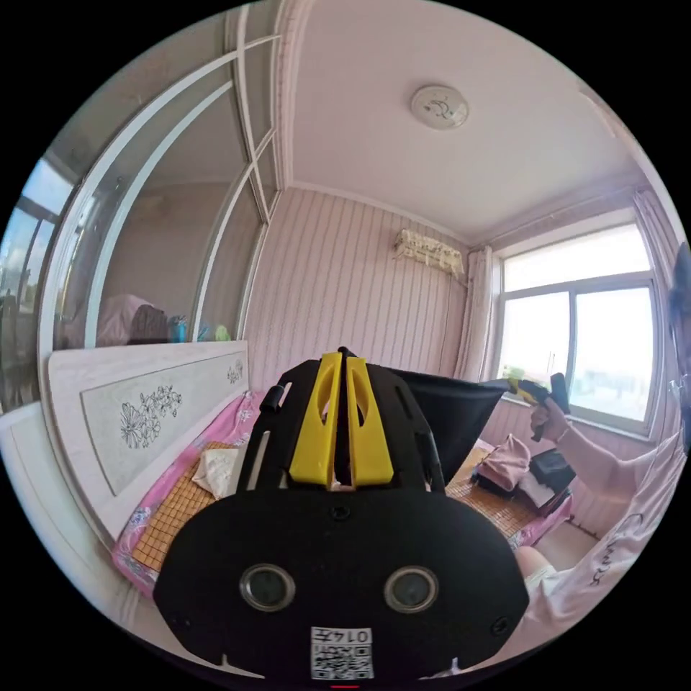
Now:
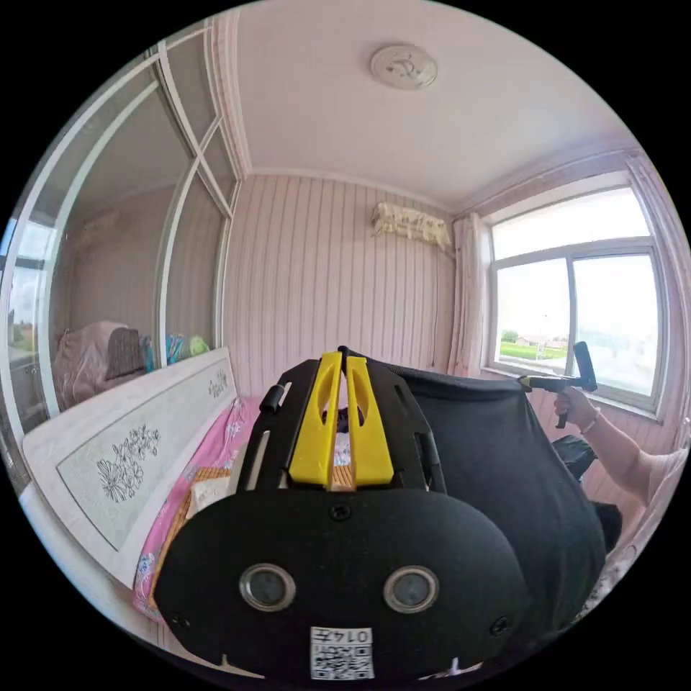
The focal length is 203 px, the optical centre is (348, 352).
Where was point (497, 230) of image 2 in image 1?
[509, 264]
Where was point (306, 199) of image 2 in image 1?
[338, 217]
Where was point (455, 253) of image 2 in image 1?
[467, 283]
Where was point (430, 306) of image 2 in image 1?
[439, 330]
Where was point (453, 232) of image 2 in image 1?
[467, 262]
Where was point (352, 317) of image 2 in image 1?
[366, 330]
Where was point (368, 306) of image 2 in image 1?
[382, 323]
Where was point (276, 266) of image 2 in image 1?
[304, 274]
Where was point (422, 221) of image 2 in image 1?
[440, 250]
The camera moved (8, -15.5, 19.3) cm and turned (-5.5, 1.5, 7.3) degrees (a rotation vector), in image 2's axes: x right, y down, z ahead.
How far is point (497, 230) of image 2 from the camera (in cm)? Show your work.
Same point in image 1: (509, 264)
Lens distortion: too large to triangulate
Estimated depth ~ 262.1 cm
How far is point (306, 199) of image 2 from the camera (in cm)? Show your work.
Same point in image 1: (338, 217)
Lens distortion: too large to triangulate
Estimated depth ~ 234.1 cm
